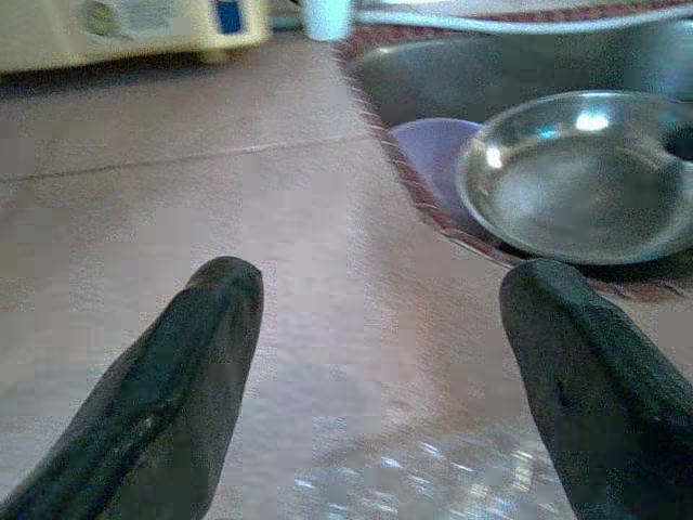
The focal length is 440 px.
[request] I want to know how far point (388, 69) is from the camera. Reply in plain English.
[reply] In this image, the depth of point (388, 69) is roughly 380 millimeters.
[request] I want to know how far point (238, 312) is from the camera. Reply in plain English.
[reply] In this image, the depth of point (238, 312) is roughly 81 millimeters.
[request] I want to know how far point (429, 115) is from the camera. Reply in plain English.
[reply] In this image, the depth of point (429, 115) is roughly 419 millimeters.
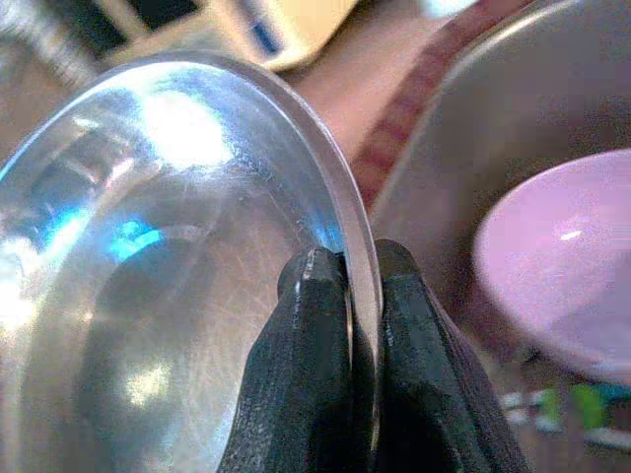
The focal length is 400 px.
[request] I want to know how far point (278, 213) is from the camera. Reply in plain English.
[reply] In this image, the depth of point (278, 213) is roughly 120 millimeters.
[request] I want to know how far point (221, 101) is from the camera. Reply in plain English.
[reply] In this image, the depth of point (221, 101) is roughly 123 millimeters.
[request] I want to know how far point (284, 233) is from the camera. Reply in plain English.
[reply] In this image, the depth of point (284, 233) is roughly 118 millimeters.
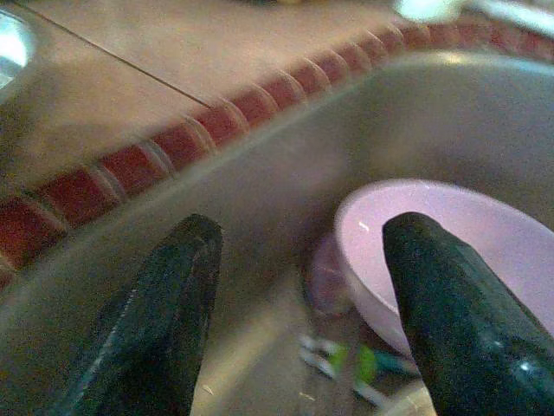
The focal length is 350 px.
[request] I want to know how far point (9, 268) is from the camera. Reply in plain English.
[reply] In this image, the depth of point (9, 268) is roughly 94 millimeters.
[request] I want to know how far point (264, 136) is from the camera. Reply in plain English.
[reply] In this image, the depth of point (264, 136) is roughly 157 millimeters.
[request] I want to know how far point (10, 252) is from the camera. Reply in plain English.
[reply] In this image, the depth of point (10, 252) is roughly 96 millimeters.
